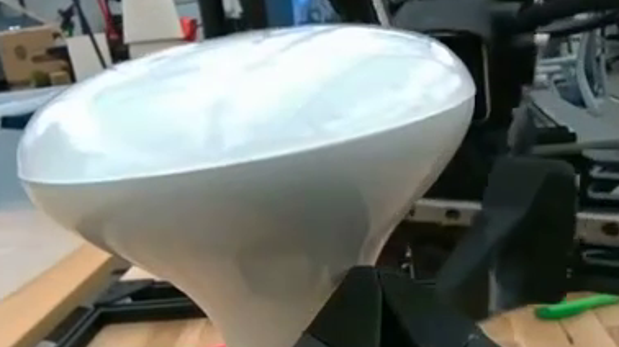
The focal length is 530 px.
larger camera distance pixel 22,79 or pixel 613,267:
pixel 22,79
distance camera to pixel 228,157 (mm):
90
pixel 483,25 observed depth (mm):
243
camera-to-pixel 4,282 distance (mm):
750
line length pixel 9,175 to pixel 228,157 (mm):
738
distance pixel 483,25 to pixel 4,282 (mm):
750
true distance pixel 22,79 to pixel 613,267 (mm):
2630
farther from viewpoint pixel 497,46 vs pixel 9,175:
pixel 9,175
